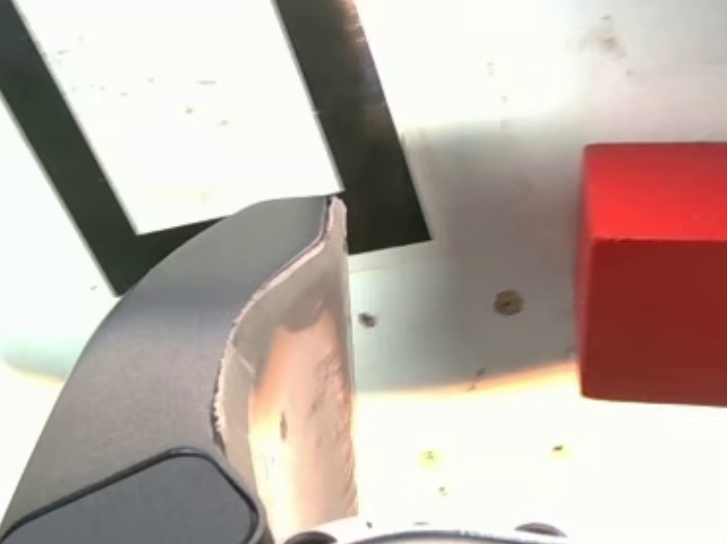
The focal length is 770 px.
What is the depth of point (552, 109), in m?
0.17
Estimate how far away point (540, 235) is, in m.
0.18
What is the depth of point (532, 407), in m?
0.21
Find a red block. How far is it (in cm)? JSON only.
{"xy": [704, 237], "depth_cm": 13.3}
